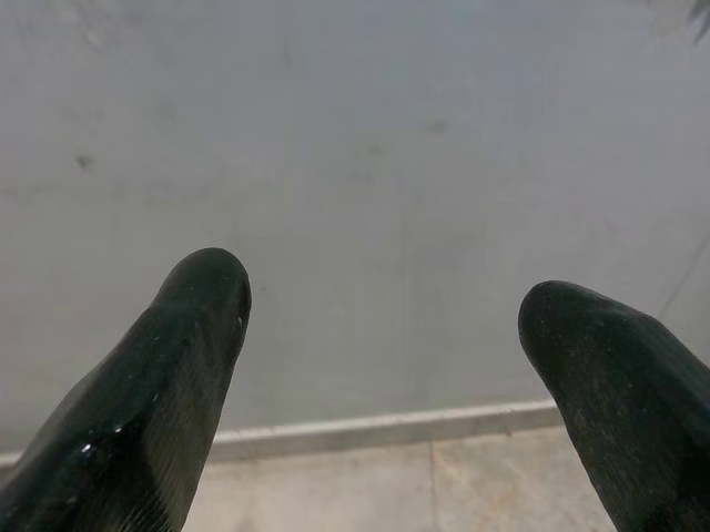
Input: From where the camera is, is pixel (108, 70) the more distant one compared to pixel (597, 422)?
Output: yes
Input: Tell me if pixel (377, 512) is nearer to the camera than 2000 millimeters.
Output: yes
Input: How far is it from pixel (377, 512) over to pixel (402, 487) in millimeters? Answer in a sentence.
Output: Going straight from pixel (377, 512) to pixel (402, 487) covers 71 millimeters.
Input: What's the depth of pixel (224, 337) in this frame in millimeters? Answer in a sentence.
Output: The z-distance from the camera to pixel (224, 337) is 85 millimeters.
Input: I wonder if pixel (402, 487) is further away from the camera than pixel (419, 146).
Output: yes
